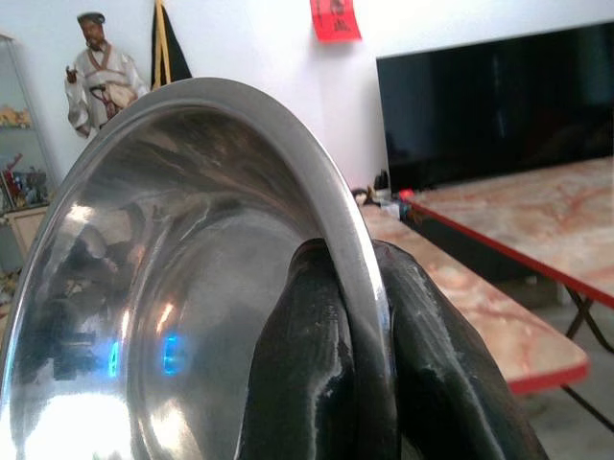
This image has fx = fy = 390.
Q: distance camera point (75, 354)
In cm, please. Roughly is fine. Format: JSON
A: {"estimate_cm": 16}
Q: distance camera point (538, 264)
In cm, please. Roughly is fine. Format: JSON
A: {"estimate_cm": 61}
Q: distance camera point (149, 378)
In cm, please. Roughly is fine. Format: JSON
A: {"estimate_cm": 16}
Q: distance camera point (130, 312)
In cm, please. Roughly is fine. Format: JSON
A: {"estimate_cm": 16}
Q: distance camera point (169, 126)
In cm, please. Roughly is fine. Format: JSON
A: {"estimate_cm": 12}
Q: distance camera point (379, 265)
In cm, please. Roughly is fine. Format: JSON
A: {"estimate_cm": 7}
